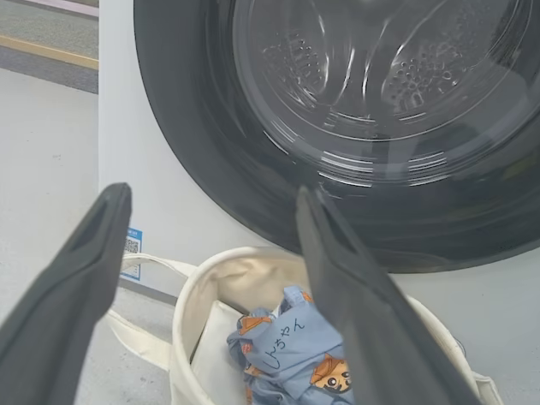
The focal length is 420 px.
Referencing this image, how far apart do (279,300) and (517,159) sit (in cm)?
31.8

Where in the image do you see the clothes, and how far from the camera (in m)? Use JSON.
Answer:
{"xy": [293, 357], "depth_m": 0.425}

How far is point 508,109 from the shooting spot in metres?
0.422

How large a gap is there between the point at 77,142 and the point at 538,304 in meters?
0.966

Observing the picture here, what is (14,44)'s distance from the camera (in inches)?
46.26

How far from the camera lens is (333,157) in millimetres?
490

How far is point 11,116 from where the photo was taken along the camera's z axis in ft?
3.451

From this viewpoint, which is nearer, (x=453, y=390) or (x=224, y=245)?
(x=453, y=390)

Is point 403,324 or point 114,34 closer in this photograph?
point 403,324

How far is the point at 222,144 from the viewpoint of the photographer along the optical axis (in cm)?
46.9

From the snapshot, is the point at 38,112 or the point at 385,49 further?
the point at 38,112

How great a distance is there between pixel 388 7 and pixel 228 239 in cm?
34.5

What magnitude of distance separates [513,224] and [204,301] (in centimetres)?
34.1

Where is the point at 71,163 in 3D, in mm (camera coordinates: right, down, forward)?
(-459, -86, 942)

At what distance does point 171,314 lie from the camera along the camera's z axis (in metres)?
0.682

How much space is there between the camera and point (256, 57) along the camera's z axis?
0.449 metres

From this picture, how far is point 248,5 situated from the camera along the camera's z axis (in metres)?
0.414

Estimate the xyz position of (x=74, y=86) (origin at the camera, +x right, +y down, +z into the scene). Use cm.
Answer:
(-60.7, -35.8, 123.4)
